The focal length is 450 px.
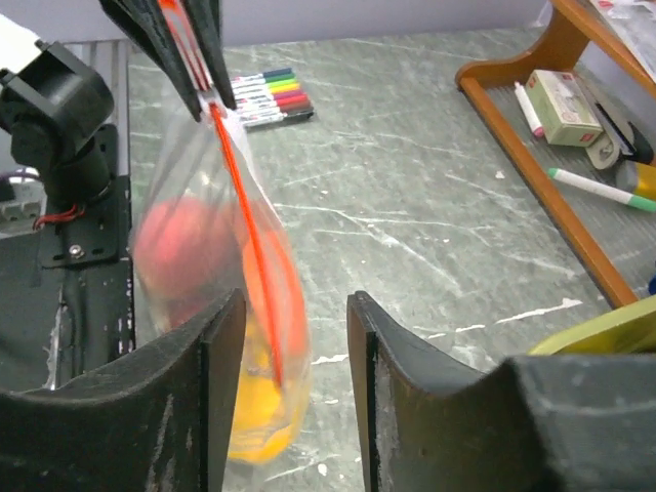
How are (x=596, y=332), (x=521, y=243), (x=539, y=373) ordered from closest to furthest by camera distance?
(x=539, y=373) → (x=596, y=332) → (x=521, y=243)

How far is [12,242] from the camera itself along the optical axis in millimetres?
420

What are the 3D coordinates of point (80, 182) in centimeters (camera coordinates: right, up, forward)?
(-24.1, 6.1, 42.3)

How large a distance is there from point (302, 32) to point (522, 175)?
396mm

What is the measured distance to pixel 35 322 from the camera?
0.377 meters

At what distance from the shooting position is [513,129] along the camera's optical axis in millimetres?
576

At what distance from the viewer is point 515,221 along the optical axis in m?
0.511

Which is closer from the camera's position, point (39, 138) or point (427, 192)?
point (39, 138)

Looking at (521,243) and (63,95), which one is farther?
(521,243)

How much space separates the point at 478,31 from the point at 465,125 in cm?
26.2

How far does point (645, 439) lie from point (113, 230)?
18.49 inches

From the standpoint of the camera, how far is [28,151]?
368mm

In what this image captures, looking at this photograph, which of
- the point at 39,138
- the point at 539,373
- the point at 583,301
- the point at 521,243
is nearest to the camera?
the point at 539,373

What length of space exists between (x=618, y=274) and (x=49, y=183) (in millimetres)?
572

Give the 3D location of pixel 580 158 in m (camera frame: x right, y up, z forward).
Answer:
(0.320, 0.111, 0.572)

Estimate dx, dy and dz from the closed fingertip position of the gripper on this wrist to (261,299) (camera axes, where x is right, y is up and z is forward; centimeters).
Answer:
(-1.7, -0.5, 3.7)

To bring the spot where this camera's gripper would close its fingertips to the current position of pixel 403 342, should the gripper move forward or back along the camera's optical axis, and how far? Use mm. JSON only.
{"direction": "back", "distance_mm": 54}

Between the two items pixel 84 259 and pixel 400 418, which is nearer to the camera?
pixel 400 418

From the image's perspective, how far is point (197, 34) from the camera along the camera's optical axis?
175mm

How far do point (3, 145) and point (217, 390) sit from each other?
1.768ft

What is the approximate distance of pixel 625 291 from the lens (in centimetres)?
44.8

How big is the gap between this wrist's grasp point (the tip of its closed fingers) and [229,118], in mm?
94

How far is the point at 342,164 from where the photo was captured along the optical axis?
0.537m

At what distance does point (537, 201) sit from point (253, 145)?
1.137 ft

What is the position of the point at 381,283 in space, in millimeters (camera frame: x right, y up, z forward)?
(53, -37, 446)

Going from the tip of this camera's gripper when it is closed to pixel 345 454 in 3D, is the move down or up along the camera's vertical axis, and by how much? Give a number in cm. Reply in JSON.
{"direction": "down", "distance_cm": 14.6}

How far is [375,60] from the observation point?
0.673 metres
